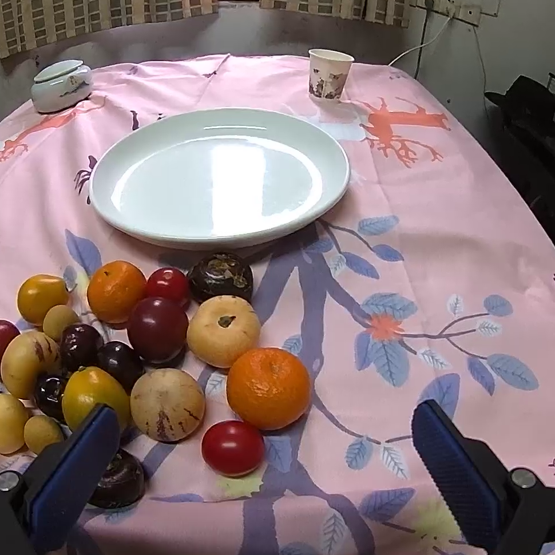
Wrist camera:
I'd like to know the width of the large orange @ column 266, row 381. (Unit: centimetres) Around 4.4 cm, I'd say.
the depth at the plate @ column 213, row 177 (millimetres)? It's roughly 341 mm from the lens.
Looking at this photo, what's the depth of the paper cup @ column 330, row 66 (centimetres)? Somewhere near 44.0 cm.
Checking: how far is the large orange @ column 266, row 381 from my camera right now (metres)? 0.178 m or so.
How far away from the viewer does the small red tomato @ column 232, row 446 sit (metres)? It's about 0.167 m away.
